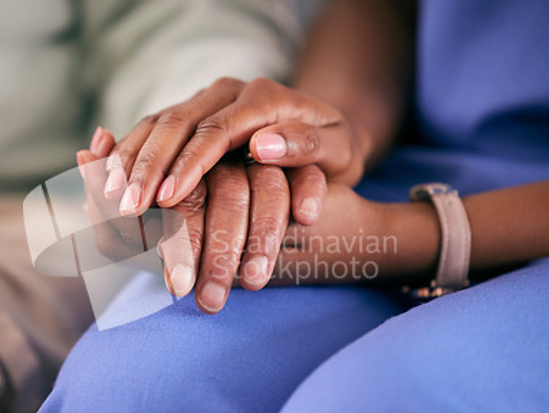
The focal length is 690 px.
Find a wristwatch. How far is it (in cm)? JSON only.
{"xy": [449, 241], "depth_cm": 44.1}
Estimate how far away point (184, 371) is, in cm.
38.6
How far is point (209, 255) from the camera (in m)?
0.40
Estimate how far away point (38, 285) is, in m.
0.56
